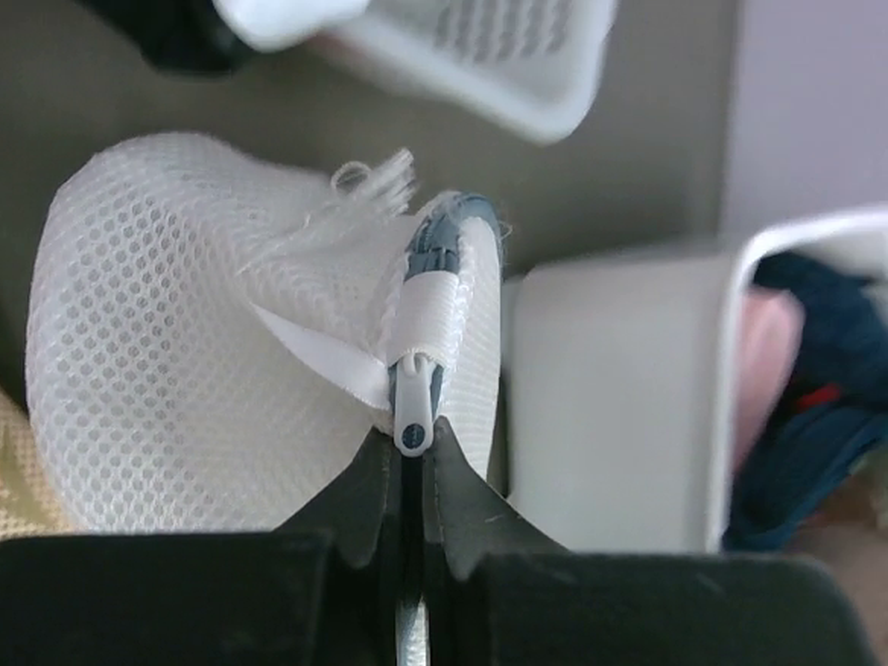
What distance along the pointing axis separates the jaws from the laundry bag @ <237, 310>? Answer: Roughly 3.8 cm ahead of the tips.
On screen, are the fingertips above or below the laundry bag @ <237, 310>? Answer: The fingertips appear below the laundry bag @ <237, 310> in the picture.
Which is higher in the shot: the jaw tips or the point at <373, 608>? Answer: In the shot, the jaw tips appear higher than the point at <373, 608>.
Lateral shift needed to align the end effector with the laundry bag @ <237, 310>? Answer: Approximately 5.1 cm to the left.
